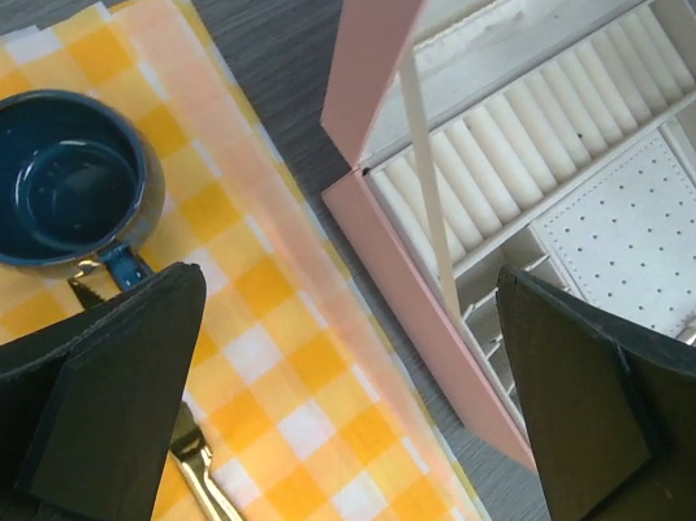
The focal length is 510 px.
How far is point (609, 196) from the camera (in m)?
0.27
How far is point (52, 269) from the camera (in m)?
0.21
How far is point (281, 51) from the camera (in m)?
0.31
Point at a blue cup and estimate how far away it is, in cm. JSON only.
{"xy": [53, 182], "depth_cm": 26.0}
